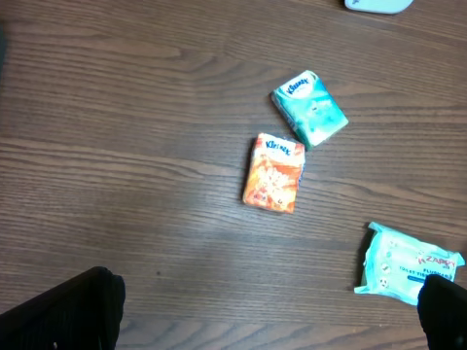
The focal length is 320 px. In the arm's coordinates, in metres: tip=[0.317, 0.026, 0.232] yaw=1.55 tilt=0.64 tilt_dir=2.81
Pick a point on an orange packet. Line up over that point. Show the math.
Orange packet: pixel (277, 163)
Where the gripper would land: (216, 242)
Error right in the image: about 0.057 m
Error up in the image: about 0.078 m
Image right, in the arm's axes = (cos(yaw), sin(yaw)) = (cos(1.55), sin(1.55)) = (0.021, 1.000)
Image up, in the arm's axes = (-sin(yaw), cos(yaw)) = (-1.000, 0.021)
Move = error right * image right + error up * image up = 0.057 * (0.021, 1.000) + 0.078 * (-1.000, 0.021) = (-0.077, 0.059) m
Target = tip + move = (0.317, 0.026) + (-0.077, 0.059) = (0.240, 0.085) m
Length of the move = sqrt((-0.077)^2 + 0.059^2) = 0.097 m
Already lined up (within 0.02 m)? 0.097 >= 0.02, so no
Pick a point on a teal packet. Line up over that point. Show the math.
Teal packet: pixel (402, 259)
Where the gripper would land: (216, 242)
Error right in the image: about 0.200 m
Error up in the image: about -0.019 m
Image right, in the arm's axes = (cos(yaw), sin(yaw)) = (cos(1.55), sin(1.55)) = (0.021, 1.000)
Image up, in the arm's axes = (-sin(yaw), cos(yaw)) = (-1.000, 0.021)
Move = error right * image right + error up * image up = 0.200 * (0.021, 1.000) + (-0.019) * (-1.000, 0.021) = (0.023, 0.200) m
Target = tip + move = (0.317, 0.026) + (0.023, 0.200) = (0.340, 0.226) m
Length of the move = sqrt(0.023^2 + 0.200^2) = 0.201 m
Already lined up (within 0.02 m)? 0.201 >= 0.02, so no
